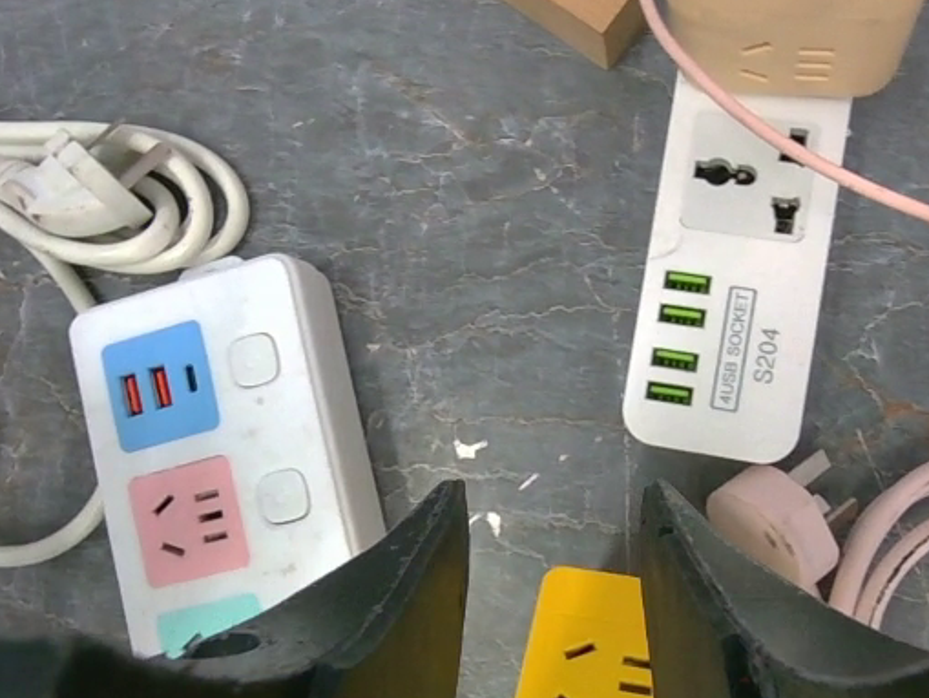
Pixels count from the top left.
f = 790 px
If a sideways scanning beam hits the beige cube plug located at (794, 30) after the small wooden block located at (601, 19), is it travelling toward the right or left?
right

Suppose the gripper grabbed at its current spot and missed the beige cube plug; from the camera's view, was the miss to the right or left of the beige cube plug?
left

